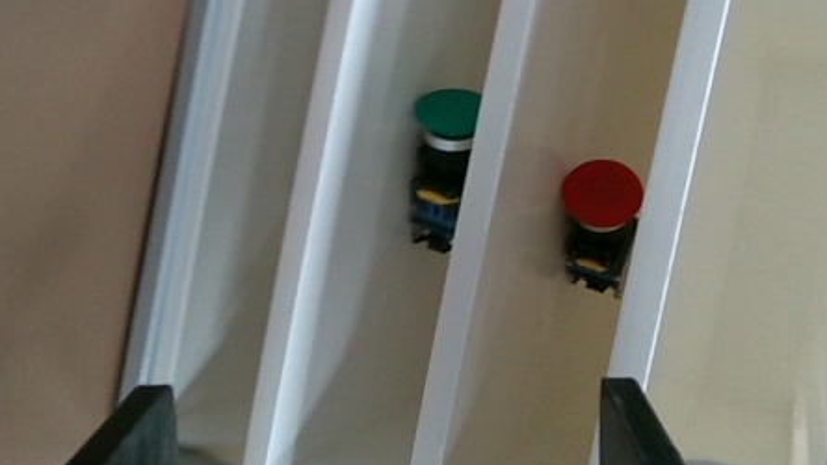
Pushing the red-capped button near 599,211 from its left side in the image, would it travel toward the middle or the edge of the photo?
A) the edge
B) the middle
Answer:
A
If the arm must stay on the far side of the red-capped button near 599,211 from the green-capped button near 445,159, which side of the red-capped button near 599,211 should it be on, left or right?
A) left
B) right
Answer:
B
